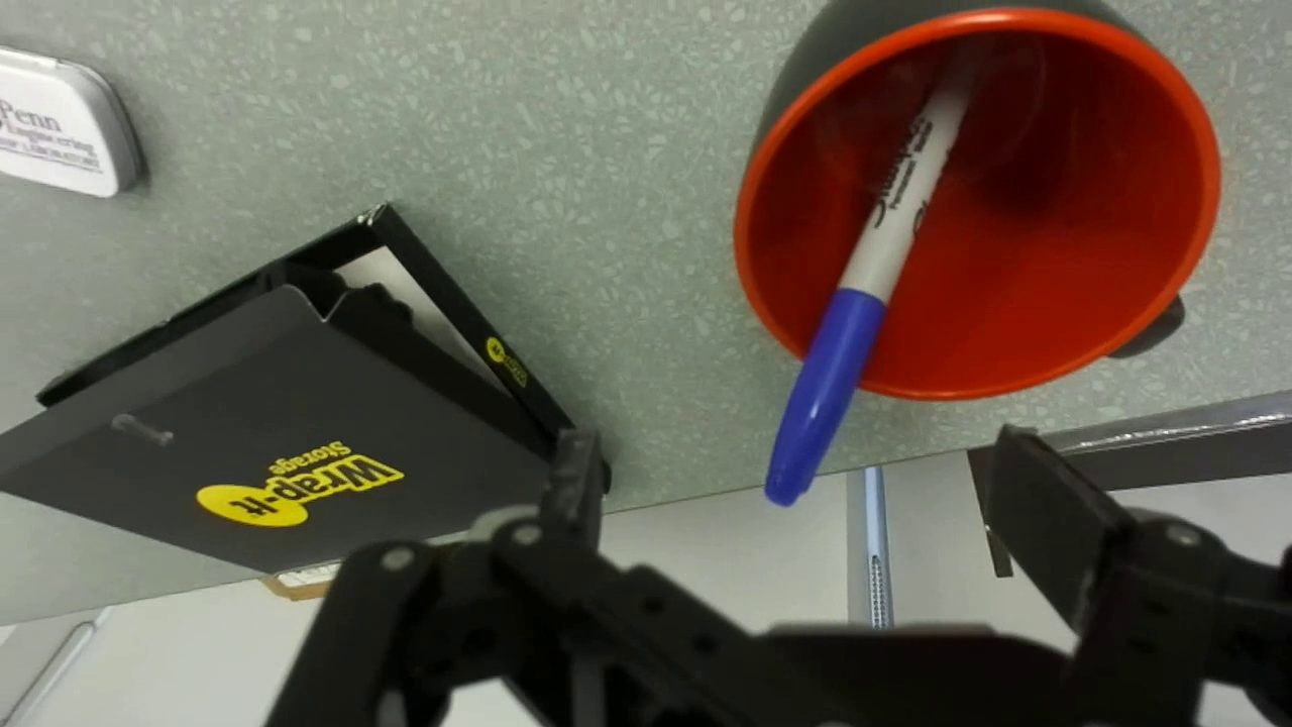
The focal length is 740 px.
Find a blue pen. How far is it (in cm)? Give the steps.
Position in the image: (859, 304)
Edge pixels: (851, 256), (897, 276)
Size in pixels = √((897 − 851)² + (276 − 256)²) = 50 px
Real size ≈ 1.1 cm
Depth = focal length × real size / size in pixels = 740 × 1.1 / 50 = 16.3 cm
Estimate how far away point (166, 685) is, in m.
1.062
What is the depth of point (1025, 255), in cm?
19.3
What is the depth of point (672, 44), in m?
0.219
